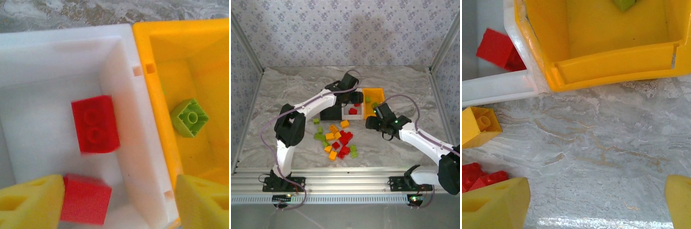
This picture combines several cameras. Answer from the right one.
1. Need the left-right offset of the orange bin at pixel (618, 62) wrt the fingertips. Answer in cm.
Right: 1.7 centimetres
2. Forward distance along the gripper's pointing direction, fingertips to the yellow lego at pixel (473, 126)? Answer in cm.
About 9.7 centimetres
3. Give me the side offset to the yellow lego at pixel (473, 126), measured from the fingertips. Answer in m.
Left: 0.126 metres
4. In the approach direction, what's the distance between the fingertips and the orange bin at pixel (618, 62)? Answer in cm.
About 7.8 centimetres
